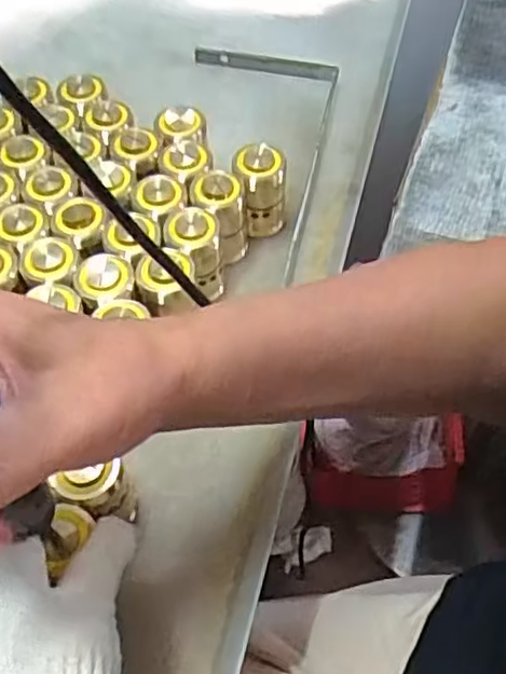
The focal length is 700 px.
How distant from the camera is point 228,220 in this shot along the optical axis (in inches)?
19.46

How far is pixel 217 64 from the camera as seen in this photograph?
65.1 cm

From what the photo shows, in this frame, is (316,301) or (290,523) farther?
(290,523)

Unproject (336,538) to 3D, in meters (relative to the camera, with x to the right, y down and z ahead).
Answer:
(0.139, 0.341, 1.164)

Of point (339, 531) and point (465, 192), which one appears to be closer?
point (465, 192)

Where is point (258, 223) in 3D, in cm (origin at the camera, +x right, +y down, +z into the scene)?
(0.4, -8.5, 53.0)

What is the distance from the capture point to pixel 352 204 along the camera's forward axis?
22.65 inches

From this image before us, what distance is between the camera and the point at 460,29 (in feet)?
2.255

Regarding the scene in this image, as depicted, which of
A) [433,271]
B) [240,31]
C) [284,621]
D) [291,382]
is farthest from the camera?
[240,31]

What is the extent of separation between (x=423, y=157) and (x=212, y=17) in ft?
0.847

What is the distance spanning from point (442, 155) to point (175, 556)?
390 mm

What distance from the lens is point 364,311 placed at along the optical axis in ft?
1.092

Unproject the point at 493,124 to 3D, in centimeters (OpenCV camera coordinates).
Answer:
(20.6, -18.1, 60.8)

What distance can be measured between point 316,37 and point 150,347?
53.3 centimetres

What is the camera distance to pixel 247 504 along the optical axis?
42.6 centimetres

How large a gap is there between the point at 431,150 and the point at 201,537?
373 millimetres

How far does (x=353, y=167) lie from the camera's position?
1.943ft

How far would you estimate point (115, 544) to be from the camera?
350mm

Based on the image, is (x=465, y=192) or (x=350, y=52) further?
(x=350, y=52)

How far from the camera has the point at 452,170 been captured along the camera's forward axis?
578 millimetres

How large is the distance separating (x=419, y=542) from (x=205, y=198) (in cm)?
86.4

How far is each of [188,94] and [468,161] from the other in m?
0.259

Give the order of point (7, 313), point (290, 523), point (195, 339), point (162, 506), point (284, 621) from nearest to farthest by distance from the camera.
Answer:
point (7, 313) < point (195, 339) < point (162, 506) < point (284, 621) < point (290, 523)
